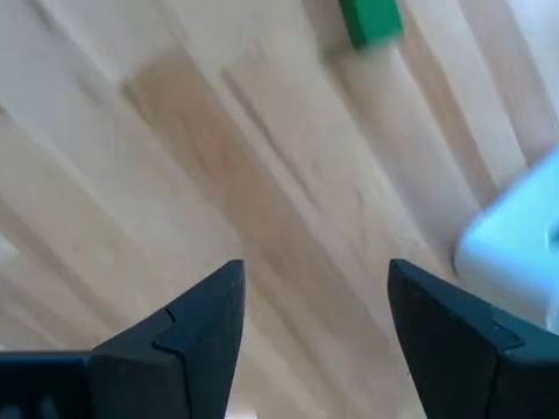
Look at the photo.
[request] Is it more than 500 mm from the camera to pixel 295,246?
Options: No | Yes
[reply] No
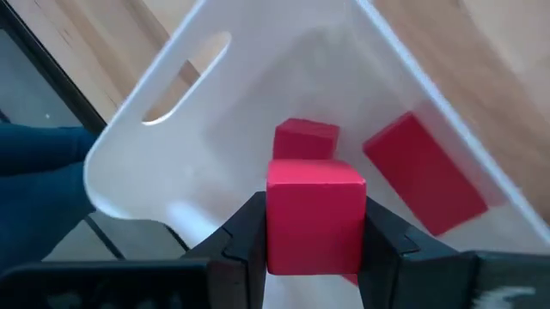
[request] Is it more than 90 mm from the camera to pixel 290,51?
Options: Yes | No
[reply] Yes
